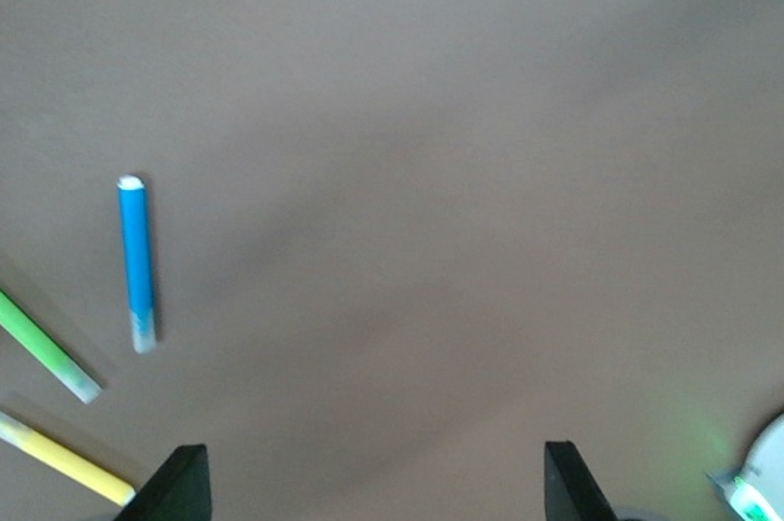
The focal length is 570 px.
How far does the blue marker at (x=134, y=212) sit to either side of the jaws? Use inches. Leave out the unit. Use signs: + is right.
-6.8
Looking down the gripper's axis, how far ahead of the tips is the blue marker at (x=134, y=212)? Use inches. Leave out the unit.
8.7
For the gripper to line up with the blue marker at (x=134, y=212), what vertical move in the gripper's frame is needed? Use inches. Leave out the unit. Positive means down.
-2.2
